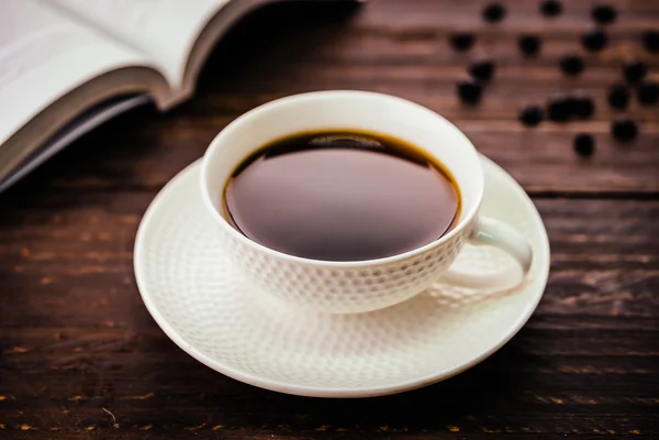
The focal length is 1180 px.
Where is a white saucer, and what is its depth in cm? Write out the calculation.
Location: (325, 339)
Edge pixels: (141, 293), (529, 316)
Span in pixels = √((529 − 141)² + (316 − 293)²) = 389 px
Physical span ≈ 13.7 cm
Distance = focal length × physical span ÷ span in pixels = 1180 × 13.7 ÷ 389 = 41.6 cm
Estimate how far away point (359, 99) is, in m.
0.465
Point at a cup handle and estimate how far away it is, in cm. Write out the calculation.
Location: (502, 242)
Edge pixels: (458, 285), (520, 233)
Span in pixels = √((520 − 458)² + (285 − 233)²) = 81 px
Physical span ≈ 2.8 cm
Distance = focal length × physical span ÷ span in pixels = 1180 × 2.8 ÷ 81 = 40.8 cm
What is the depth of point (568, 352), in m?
0.430
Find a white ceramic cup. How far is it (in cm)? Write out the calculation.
Location: (361, 273)
Edge pixels: (203, 171), (526, 240)
Span in pixels = √((526 − 203)² + (240 − 171)²) = 330 px
Physical span ≈ 11.6 cm
Distance = focal length × physical span ÷ span in pixels = 1180 × 11.6 ÷ 330 = 41.5 cm
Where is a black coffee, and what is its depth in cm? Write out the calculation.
Location: (341, 197)
Edge pixels: (224, 195), (459, 199)
Span in pixels = √((459 − 224)² + (199 − 195)²) = 235 px
Physical span ≈ 9.0 cm
Distance = focal length × physical span ÷ span in pixels = 1180 × 9.0 ÷ 235 = 45.2 cm
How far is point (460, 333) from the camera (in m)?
0.411
